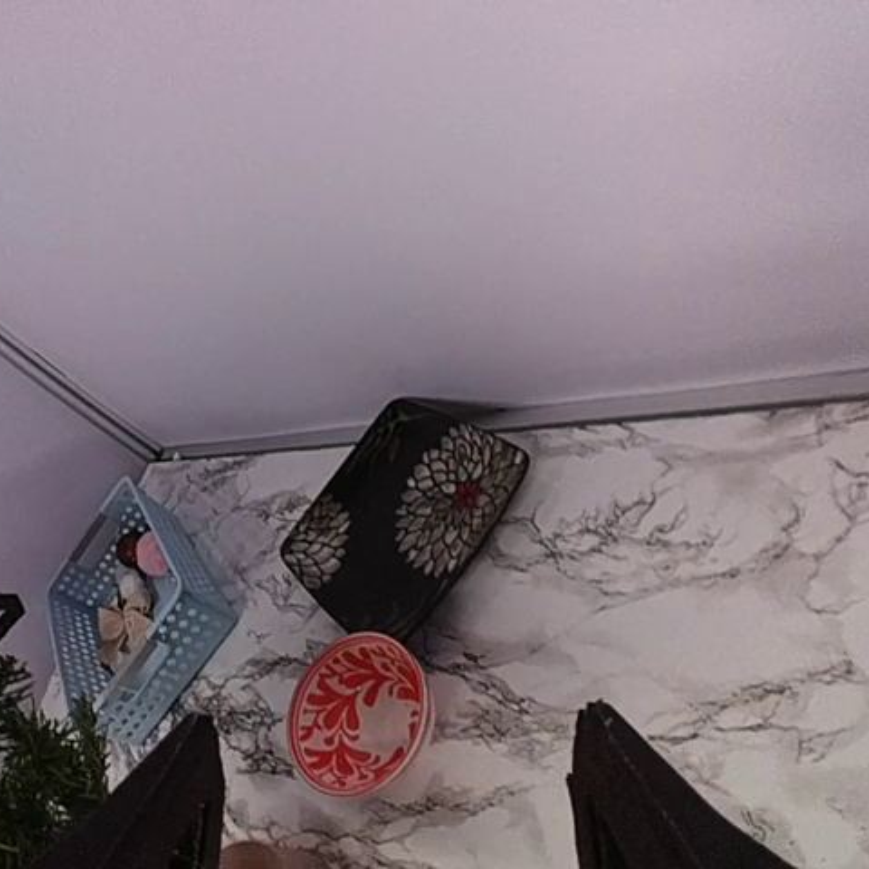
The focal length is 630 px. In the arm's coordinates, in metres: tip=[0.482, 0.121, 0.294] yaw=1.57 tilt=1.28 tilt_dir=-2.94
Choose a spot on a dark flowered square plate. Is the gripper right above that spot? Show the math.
Dark flowered square plate: pixel (384, 542)
Going straight down, the gripper lands at: (695, 825)
Offset right in the image ≈ -0.197 m
Offset up in the image ≈ 0.268 m
Image right, in the arm's axes = (cos(yaw), sin(yaw)) = (cos(1.57), sin(1.57)) = (0.001, 1.000)
Image up, in the arm's axes = (-sin(yaw), cos(yaw)) = (-1.000, 0.001)
Move = offset right × image right + offset up × image up = -0.197 × (0.001, 1.000) + 0.268 × (-1.000, 0.001) = (-0.268, -0.197) m
Goal = tip + move = (0.482, 0.121) + (-0.268, -0.197) = (0.214, -0.076) m
Distance to move = √((-0.268)² + (-0.197)²) = 0.333 m
Lined up (within 0.02 m)? 0.333 ≥ 0.02, so no
